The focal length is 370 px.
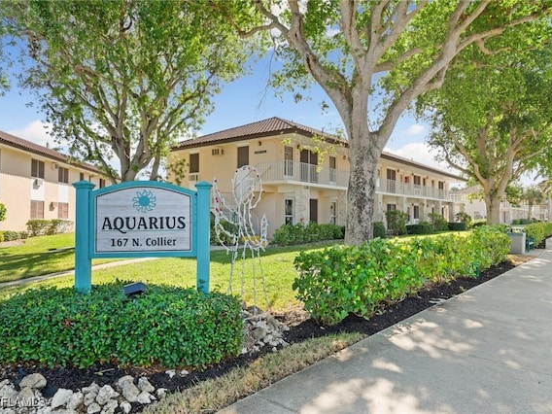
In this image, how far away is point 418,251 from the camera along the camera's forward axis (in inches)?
259

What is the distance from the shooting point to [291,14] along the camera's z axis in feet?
30.4

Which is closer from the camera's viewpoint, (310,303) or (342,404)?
(342,404)

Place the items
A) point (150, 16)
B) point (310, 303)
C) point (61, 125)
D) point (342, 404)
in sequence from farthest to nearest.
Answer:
point (61, 125), point (150, 16), point (310, 303), point (342, 404)

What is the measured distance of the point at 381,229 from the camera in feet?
77.3

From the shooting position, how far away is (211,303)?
3916 millimetres

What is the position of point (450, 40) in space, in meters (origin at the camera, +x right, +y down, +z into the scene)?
(3.93, -3.75, 8.27)

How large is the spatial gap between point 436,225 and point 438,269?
28327 mm

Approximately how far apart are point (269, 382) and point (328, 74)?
7.03 meters

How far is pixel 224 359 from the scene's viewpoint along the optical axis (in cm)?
400

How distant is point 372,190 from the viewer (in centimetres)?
797

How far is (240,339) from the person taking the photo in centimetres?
406

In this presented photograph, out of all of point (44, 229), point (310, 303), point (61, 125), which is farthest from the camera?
point (44, 229)

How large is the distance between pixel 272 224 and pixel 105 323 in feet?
57.9

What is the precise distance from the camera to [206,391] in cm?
332

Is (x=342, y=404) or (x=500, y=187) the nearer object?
(x=342, y=404)

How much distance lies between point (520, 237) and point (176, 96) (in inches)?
617

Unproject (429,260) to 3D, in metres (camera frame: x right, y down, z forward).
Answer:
(2.92, 1.03, 7.02)

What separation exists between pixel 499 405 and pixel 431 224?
28.8m

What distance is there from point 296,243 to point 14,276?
11.6 metres

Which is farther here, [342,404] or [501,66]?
[501,66]

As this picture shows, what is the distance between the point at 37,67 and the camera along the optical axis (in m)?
13.9

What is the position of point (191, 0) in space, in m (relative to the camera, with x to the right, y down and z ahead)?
(-2.08, -5.14, 9.39)
